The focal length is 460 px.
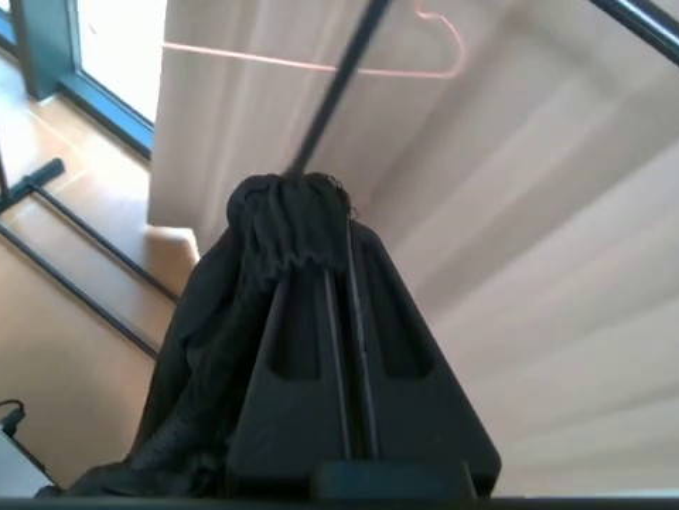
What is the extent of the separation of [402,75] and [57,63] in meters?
1.30

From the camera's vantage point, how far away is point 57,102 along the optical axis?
4.890 ft

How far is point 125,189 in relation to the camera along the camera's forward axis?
56.64 inches

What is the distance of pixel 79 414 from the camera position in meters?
1.10

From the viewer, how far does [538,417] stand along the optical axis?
108.0 centimetres

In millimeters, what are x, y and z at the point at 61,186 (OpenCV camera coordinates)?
(-861, -213, 1355)

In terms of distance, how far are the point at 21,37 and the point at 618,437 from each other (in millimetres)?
1842

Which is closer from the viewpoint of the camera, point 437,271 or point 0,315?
point 437,271

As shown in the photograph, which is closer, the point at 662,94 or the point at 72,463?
the point at 662,94

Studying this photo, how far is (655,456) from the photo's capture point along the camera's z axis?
0.98 metres

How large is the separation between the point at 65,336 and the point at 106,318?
4.39 inches

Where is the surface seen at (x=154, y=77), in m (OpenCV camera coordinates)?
(-0.570, -0.551, 1.377)

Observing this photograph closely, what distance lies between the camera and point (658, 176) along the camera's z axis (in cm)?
61.5

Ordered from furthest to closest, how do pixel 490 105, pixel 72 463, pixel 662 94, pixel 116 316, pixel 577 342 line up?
pixel 116 316 > pixel 72 463 > pixel 577 342 > pixel 490 105 > pixel 662 94

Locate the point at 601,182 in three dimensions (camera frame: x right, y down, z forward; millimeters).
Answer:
(354, -99, 655)

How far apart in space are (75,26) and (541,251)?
1498mm

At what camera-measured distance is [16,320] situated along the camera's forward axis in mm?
1138

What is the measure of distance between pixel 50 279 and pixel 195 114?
2.155 ft

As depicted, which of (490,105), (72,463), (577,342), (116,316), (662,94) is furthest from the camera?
(116,316)

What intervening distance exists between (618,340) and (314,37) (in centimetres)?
71.8

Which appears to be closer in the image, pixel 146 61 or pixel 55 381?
pixel 55 381

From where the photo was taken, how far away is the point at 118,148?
4.919 feet

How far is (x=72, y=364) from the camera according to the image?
45.07 inches
